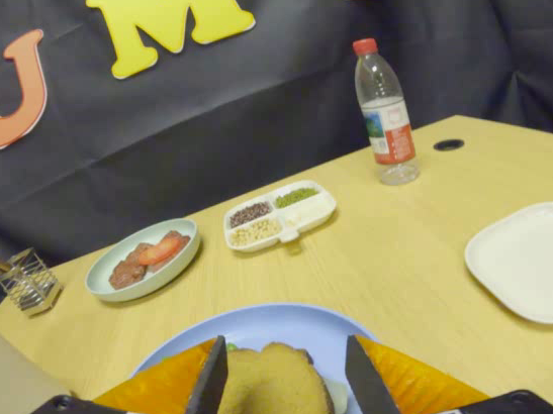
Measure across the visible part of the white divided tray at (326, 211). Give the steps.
Real size ≈ 17.1 cm
Opposite edges: (225, 239), (331, 195)
Size in pixels = √((331 − 225)² + (239 − 195)²) = 115 px
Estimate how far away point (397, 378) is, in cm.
9.8
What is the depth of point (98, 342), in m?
0.298
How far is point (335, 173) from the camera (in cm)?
63.2
